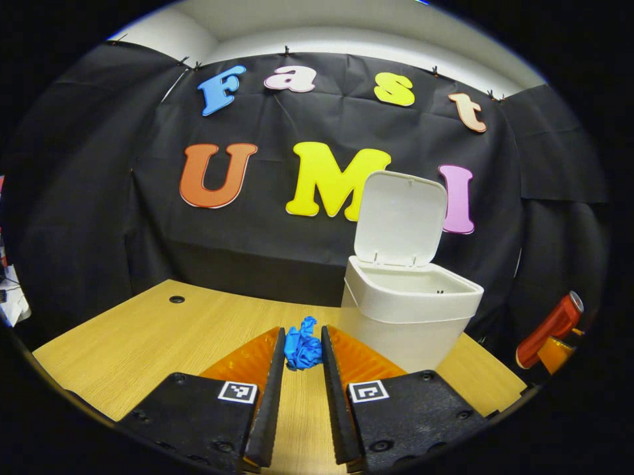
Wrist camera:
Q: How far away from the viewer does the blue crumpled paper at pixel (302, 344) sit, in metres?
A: 0.123 metres
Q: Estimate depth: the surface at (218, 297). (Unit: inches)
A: 24.6 inches
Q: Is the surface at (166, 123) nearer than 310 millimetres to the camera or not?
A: no
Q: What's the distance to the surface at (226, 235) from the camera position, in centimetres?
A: 66.0 centimetres
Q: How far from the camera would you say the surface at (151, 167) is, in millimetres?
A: 585 millimetres
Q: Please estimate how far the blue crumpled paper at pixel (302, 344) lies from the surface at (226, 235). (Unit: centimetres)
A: 61.8 centimetres
